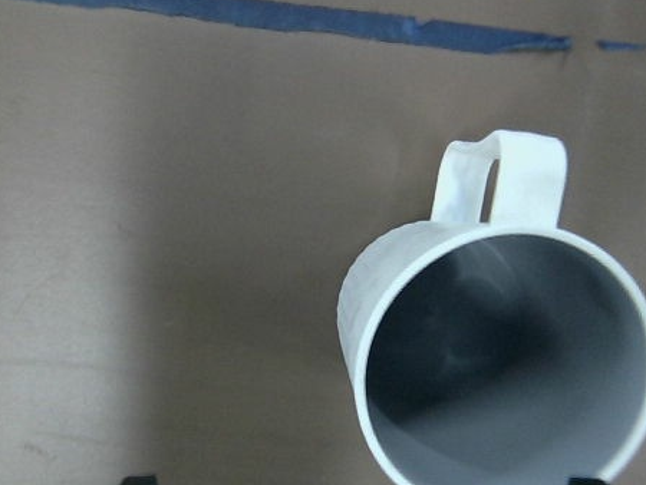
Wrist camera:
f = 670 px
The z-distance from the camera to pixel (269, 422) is 27.6 cm.
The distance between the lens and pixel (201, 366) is 27.1 cm.
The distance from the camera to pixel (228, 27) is 25.4 cm.
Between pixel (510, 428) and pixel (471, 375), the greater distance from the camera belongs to pixel (471, 375).
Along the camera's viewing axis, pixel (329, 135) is 26.1 cm out.
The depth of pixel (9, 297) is 26.3 cm.
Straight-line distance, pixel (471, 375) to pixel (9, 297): 18.8 cm.
